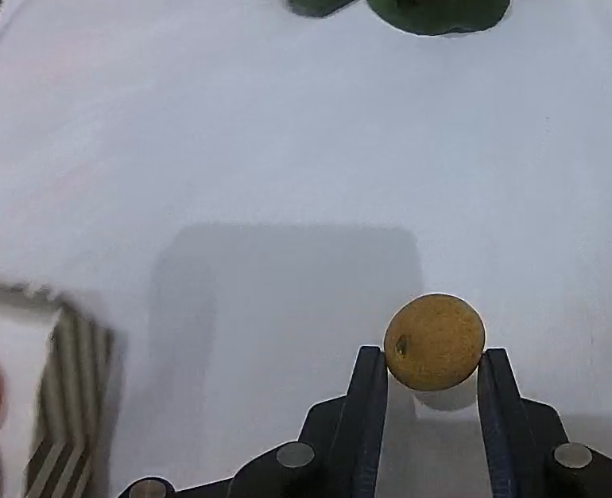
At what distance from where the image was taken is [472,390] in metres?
0.14

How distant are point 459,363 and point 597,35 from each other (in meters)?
0.20

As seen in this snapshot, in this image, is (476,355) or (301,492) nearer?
(301,492)

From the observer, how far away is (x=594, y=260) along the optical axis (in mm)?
154

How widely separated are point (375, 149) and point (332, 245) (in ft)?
0.14

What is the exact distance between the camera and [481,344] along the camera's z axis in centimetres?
11.2

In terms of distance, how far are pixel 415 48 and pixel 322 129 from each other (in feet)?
0.21

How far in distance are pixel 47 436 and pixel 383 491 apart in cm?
10.4

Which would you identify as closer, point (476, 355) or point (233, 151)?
point (476, 355)

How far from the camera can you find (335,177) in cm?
18.5

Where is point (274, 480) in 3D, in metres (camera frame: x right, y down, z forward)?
(-0.007, 0.038, 0.076)

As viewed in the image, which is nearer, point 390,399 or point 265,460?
point 265,460

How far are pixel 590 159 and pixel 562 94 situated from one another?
0.04 metres

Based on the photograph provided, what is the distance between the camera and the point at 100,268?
184 mm

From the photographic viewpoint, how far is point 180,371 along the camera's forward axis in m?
0.16

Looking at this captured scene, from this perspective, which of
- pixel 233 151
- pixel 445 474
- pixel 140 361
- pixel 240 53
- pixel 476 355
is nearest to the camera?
pixel 476 355

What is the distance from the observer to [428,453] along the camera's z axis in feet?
0.45

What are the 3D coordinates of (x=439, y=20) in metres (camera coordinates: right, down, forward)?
(0.060, -0.111, 0.211)

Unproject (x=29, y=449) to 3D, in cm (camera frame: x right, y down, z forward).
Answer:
(-8.5, 5.6, 11.9)

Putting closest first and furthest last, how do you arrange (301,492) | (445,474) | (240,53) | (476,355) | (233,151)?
(301,492), (476,355), (445,474), (233,151), (240,53)

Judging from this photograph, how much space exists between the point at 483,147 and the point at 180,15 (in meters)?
0.18

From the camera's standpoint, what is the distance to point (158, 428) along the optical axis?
0.503 feet

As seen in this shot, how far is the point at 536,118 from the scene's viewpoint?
184 mm
